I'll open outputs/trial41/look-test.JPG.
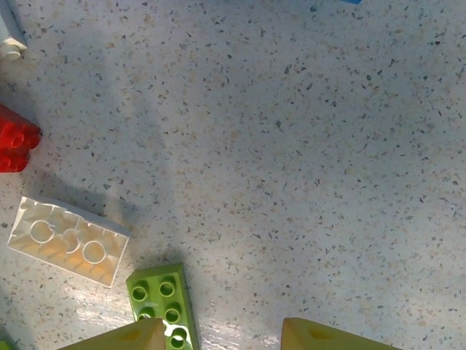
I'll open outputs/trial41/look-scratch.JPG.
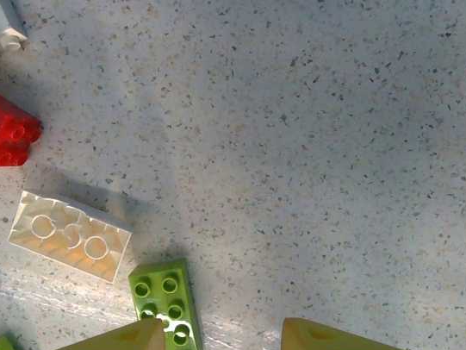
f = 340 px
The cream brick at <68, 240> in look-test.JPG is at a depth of 19.0 centimetres.
